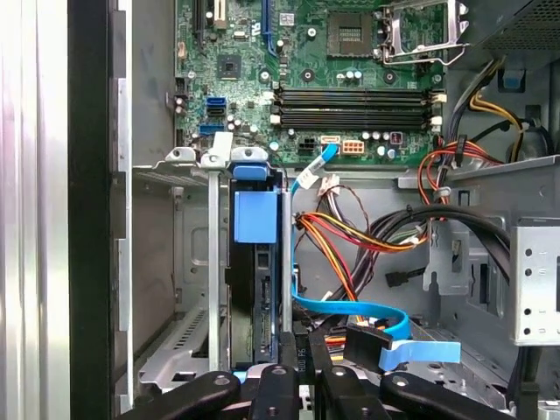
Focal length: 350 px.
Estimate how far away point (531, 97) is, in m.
0.33
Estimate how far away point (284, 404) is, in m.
0.09
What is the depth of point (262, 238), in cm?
17.5
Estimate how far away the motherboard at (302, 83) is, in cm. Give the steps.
True size: about 24.1 cm
Edges: (176, 83), (443, 83)
Size in pixels = 443 - 176 = 267 px
Distance = focal length * true size / size in pixels = 350 * 24.1 / 267 = 31.6 cm
